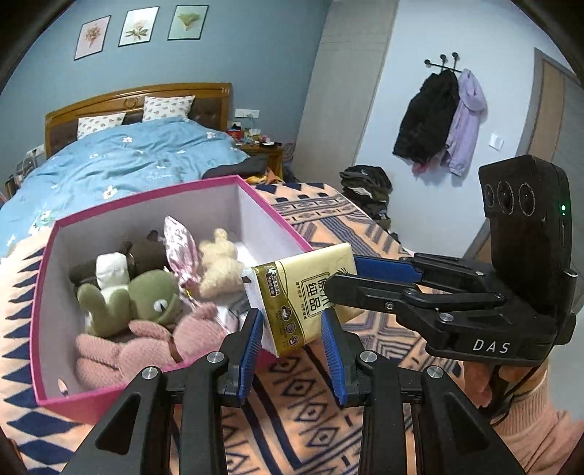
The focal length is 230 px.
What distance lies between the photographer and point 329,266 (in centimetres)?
14.0

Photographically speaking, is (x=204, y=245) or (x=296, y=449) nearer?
(x=296, y=449)

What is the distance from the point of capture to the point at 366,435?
48 mm

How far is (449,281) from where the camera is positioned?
136mm

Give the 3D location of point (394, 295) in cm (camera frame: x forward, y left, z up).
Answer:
(10.9, -5.2, -1.9)

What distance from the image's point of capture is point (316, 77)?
1725mm

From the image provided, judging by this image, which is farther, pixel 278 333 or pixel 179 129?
pixel 179 129

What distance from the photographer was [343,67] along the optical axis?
143.7cm

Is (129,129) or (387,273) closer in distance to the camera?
(387,273)

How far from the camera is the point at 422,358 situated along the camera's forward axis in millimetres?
270

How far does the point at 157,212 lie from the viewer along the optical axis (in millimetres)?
270

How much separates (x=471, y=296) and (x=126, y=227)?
369 millimetres

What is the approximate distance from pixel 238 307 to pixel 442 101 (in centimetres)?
147.3

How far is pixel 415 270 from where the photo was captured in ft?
0.46

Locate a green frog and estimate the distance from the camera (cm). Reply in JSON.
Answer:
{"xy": [146, 296], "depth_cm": 19.5}

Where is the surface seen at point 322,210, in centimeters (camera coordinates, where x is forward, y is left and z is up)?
(51.3, -6.7, 11.1)

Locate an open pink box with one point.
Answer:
(44, 292)

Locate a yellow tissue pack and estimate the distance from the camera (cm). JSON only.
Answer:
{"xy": [303, 296], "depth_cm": 12.9}

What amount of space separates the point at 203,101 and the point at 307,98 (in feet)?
3.54

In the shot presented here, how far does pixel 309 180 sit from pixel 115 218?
2.20m
